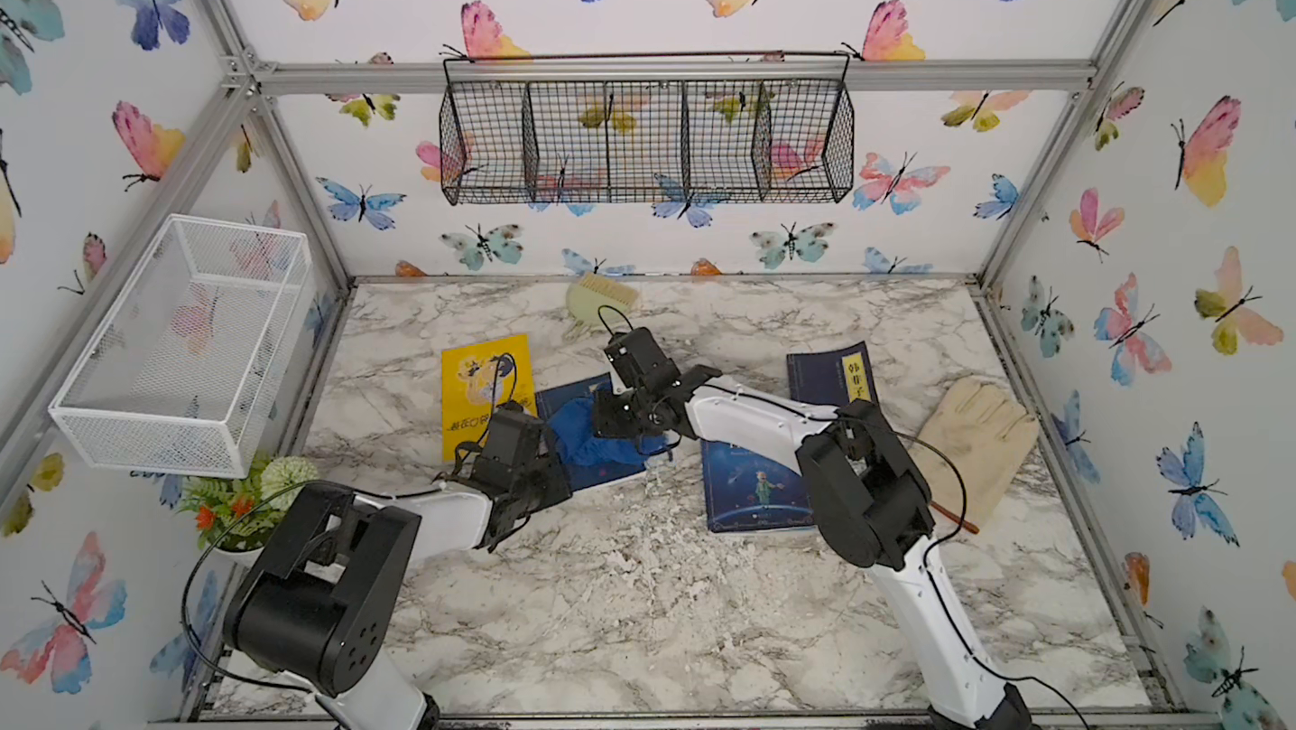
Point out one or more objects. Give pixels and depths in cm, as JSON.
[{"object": "dark blue Chinese book", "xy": [546, 403], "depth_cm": 105.0}]
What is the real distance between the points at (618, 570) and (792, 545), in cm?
23.7
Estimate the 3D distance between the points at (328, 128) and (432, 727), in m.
0.830
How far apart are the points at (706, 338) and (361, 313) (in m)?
0.601
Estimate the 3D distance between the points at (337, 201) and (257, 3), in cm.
32.5
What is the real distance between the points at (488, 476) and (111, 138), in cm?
56.8
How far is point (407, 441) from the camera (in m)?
1.026
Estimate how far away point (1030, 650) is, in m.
0.835
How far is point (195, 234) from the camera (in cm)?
76.6
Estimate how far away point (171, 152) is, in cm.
83.2
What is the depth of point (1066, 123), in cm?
100.4
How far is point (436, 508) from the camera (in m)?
0.591
